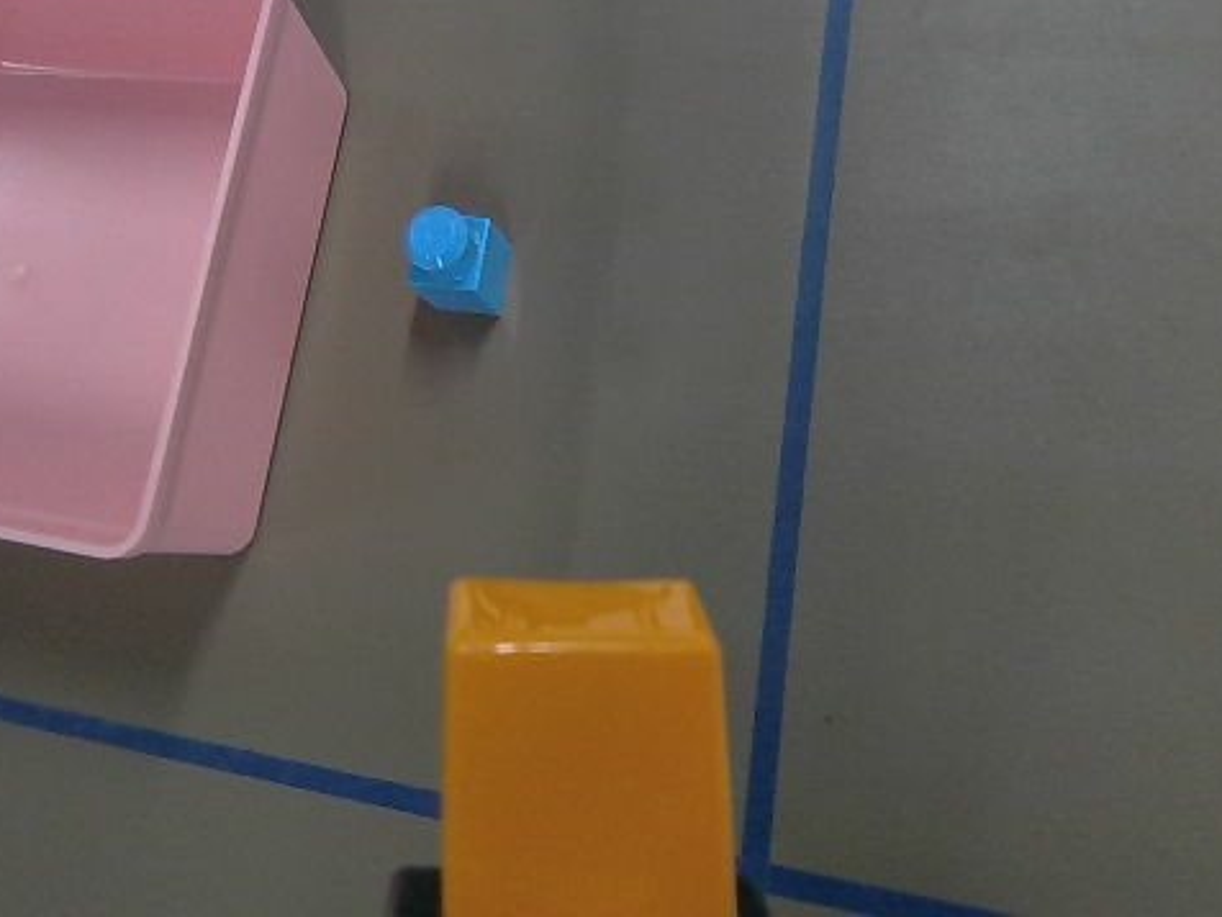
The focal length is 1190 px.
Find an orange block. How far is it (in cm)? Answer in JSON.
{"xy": [586, 802], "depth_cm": 13.6}
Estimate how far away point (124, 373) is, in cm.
54.9
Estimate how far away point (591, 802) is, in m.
0.136
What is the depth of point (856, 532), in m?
0.443
